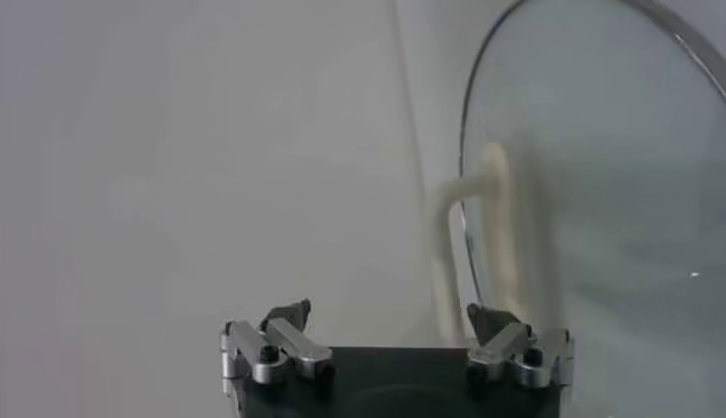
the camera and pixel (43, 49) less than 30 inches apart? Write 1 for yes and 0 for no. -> 1
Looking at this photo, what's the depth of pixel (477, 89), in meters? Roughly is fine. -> The distance between the lens and pixel (477, 89) is 0.28 meters.
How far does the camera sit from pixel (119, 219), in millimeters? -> The range from the camera to pixel (119, 219) is 557 millimeters.
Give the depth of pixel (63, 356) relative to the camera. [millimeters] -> Measured from the camera, pixel (63, 356) is 582 millimeters away.
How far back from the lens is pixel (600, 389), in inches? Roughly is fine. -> In this image, the depth of pixel (600, 389) is roughly 8 inches.
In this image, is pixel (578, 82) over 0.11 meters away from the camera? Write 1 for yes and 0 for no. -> 1
